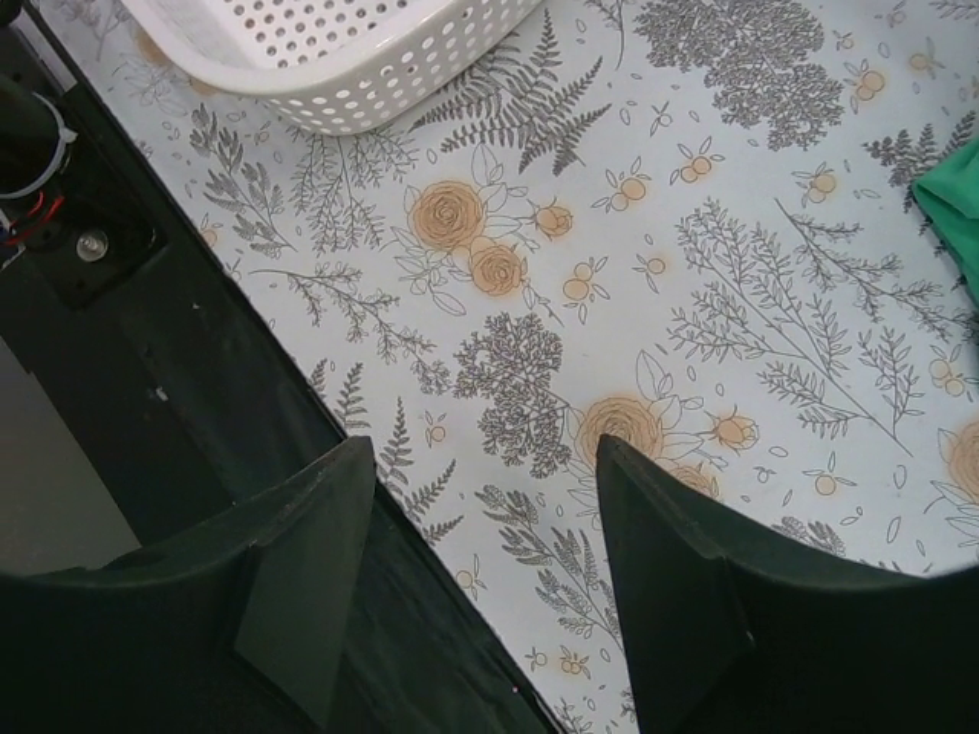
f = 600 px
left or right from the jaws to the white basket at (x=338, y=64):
Left
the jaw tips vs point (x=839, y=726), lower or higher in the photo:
Higher
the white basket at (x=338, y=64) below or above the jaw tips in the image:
Above
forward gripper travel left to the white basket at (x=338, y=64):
17 cm
